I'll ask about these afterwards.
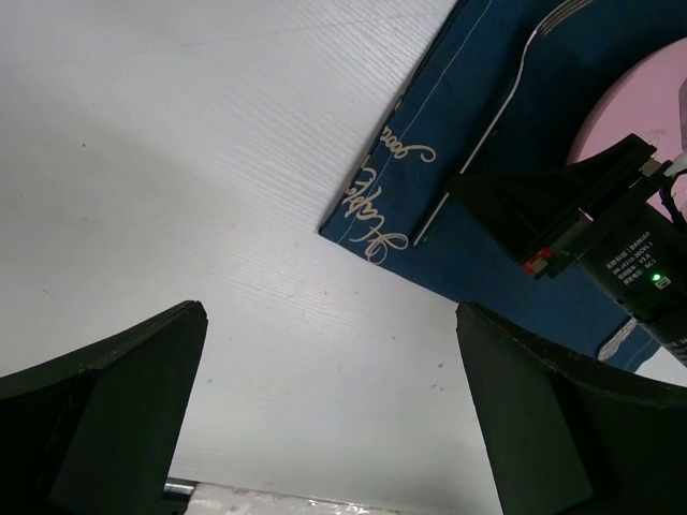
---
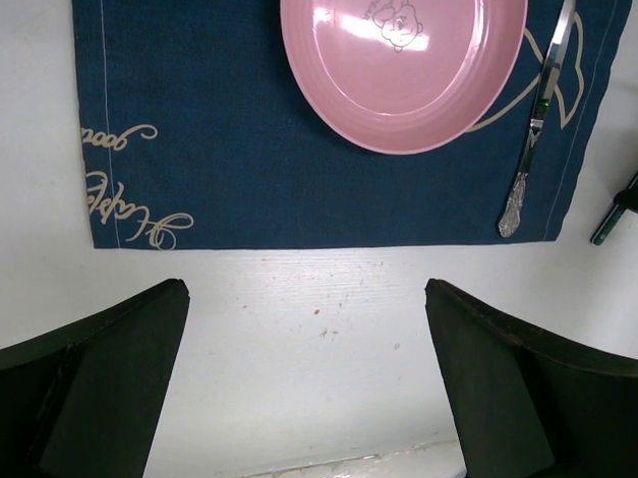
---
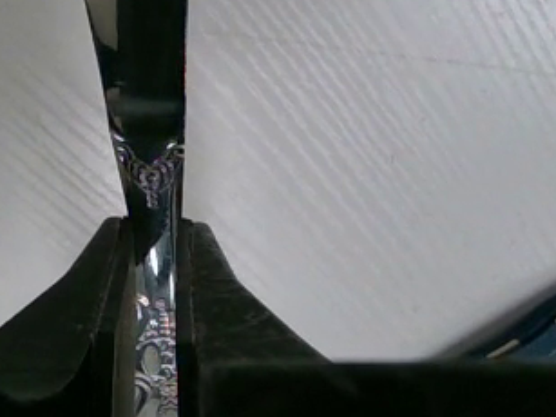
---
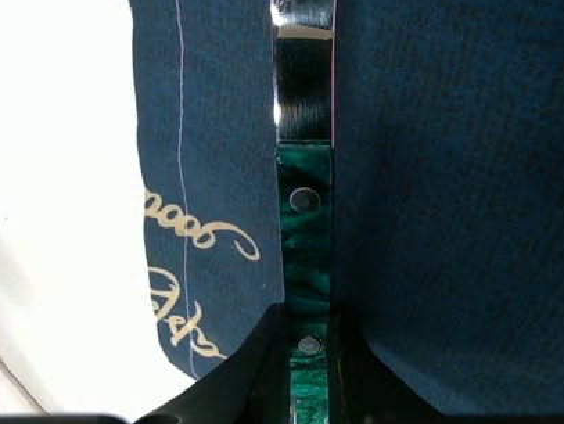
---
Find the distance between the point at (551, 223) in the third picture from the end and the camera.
43 centimeters
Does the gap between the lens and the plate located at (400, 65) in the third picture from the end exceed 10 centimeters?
yes
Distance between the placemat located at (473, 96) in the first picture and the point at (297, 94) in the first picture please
13 centimeters
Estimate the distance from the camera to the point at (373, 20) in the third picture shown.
17 centimeters
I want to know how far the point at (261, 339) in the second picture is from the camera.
38 centimeters
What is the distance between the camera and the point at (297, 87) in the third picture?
18 centimeters
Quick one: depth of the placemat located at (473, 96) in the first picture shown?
30 centimeters
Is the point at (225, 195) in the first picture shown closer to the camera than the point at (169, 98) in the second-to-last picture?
no
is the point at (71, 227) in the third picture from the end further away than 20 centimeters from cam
yes
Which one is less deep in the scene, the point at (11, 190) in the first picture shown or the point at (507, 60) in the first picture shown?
the point at (11, 190) in the first picture shown
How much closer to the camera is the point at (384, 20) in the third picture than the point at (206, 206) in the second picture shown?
15 centimeters
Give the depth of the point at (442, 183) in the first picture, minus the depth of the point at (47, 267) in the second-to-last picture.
12 centimeters
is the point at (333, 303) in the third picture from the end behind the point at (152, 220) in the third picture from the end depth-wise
yes
